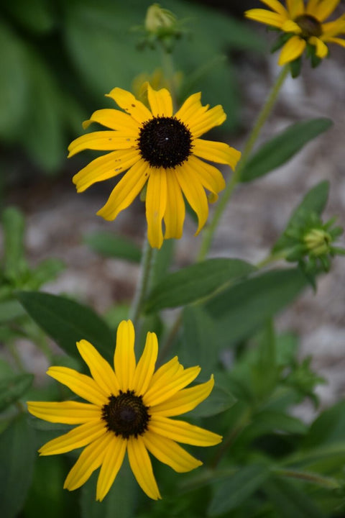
closest to cam between the yellow petal located at (156, 205) and the green leaf located at (195, 282)? The yellow petal.
Please work out how wide the dark flower disc located at (164, 142) is. Measure in mm. 17 millimeters.
need width of the yellow petal located at (156, 205)
Measure in mm. 6 millimeters.
How much jaw opening does the yellow flower located at (126, 414) require in mm? 53 millimeters.
What's the camera's distance to the green stem located at (241, 165) in mm? 361 millimeters.
What would a ruler say the yellow petal located at (156, 205) is, lengthwise in mm? 25 millimeters.
